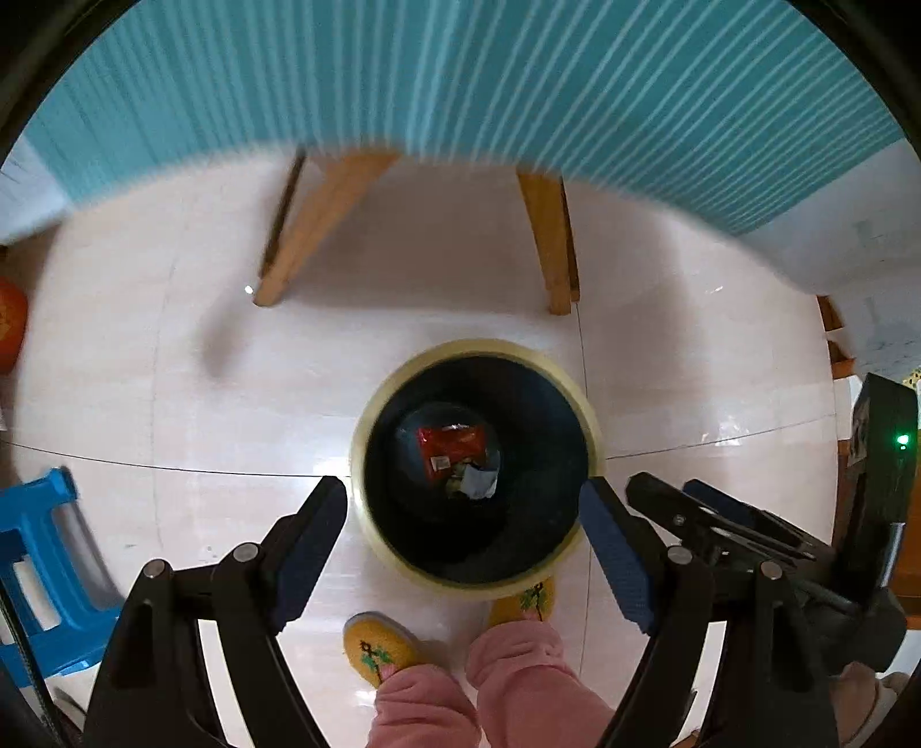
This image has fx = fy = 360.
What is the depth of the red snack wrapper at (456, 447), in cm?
52.1
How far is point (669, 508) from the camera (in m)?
0.13
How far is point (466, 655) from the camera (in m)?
0.50
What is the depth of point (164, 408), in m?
0.45
